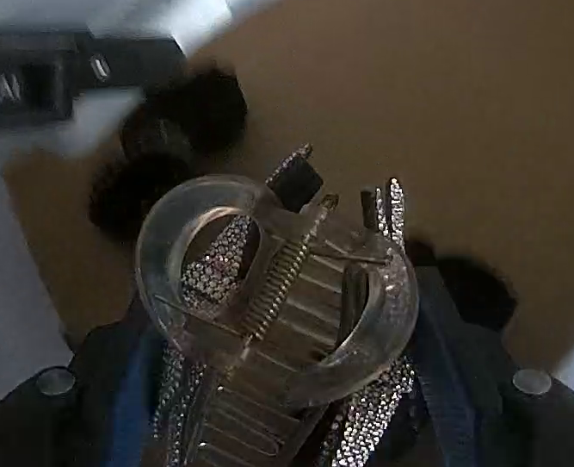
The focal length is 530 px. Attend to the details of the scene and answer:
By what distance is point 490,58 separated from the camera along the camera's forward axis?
0.903 ft

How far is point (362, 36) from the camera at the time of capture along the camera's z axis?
0.30 m

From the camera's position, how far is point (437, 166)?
0.808 feet

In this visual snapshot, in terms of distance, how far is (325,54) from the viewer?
11.83 inches

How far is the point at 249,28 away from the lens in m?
0.33

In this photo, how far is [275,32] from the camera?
32.0 cm

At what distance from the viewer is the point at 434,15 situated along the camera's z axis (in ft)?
0.99
